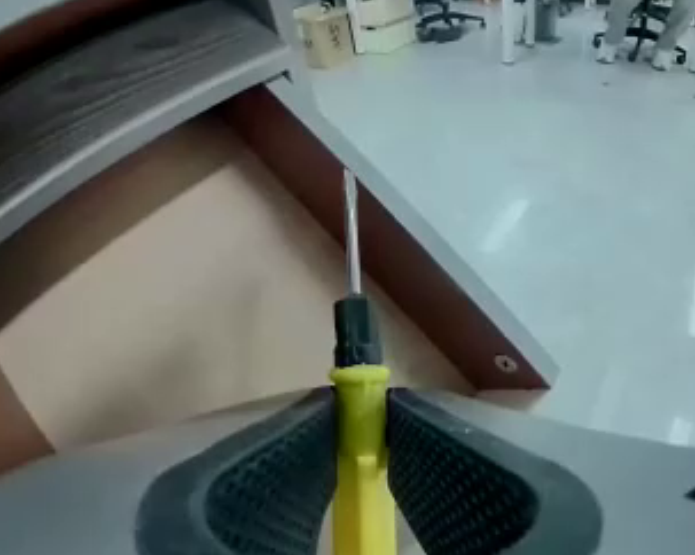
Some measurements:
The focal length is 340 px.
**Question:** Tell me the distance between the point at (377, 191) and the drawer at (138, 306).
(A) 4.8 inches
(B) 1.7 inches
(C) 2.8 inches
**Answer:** (A)

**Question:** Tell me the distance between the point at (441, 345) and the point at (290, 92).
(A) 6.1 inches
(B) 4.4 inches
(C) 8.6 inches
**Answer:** (A)

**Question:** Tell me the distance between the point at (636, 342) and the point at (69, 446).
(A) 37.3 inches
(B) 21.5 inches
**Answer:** (A)

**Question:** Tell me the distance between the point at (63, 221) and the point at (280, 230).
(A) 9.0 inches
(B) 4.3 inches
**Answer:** (B)

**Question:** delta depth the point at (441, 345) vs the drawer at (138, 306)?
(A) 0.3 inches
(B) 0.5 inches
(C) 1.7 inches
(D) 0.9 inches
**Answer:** (C)

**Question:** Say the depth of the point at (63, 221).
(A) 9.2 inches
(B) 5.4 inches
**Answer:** (B)

